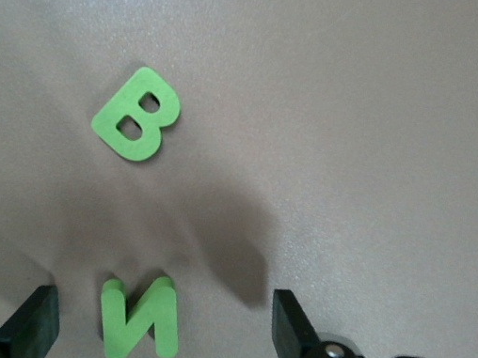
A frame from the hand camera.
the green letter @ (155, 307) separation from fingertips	2.2 cm.
